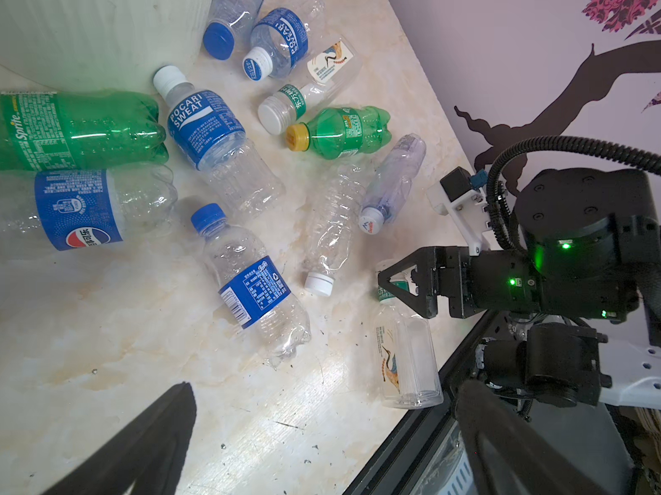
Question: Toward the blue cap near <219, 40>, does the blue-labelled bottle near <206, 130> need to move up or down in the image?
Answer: up

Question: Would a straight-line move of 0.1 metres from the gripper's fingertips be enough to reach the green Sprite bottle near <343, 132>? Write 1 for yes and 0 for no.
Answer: 0

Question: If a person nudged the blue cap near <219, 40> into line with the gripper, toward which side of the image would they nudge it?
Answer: right

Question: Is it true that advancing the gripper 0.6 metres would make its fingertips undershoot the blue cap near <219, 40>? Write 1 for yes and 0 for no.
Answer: 0

